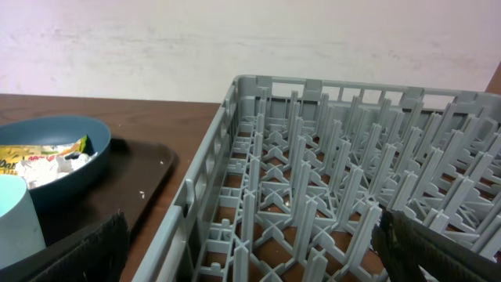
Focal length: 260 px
If I wanted my jaws lined up with the light-blue cup, how far would I slide sideways? A rough figure will do. 20 cm to the left
up/down in my cam frame to face the light-blue cup down
